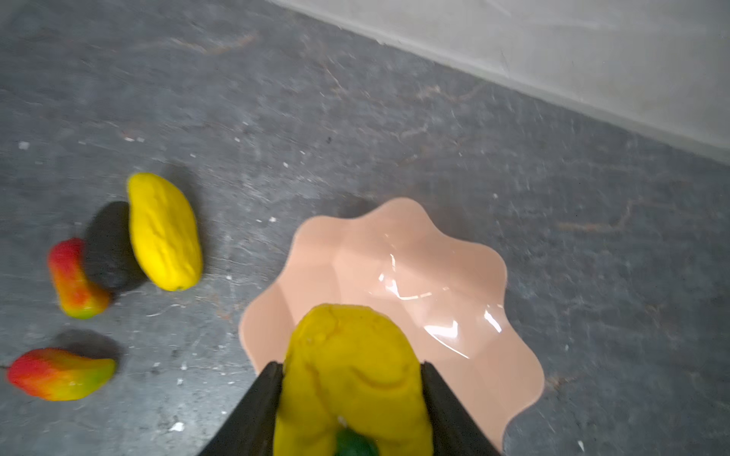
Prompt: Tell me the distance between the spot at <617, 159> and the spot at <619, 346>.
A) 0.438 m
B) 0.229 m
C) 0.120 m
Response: B

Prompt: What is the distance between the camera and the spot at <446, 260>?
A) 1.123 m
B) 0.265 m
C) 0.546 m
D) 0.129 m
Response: B

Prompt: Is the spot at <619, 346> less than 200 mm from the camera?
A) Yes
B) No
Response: B

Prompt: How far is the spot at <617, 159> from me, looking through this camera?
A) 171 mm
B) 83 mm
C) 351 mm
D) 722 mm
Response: C

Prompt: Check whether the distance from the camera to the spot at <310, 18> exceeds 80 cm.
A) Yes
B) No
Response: B

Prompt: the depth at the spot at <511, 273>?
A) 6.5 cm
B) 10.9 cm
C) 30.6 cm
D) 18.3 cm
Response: C

